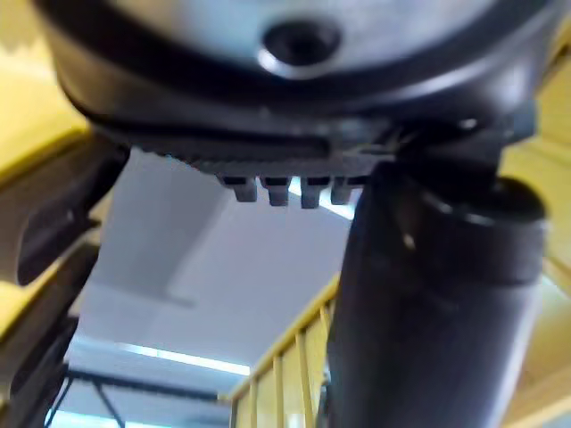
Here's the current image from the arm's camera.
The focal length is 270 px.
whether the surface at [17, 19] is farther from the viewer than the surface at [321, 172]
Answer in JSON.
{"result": true}
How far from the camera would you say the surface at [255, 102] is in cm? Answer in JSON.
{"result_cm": 4.4}
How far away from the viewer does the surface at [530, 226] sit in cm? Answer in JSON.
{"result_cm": 3.6}
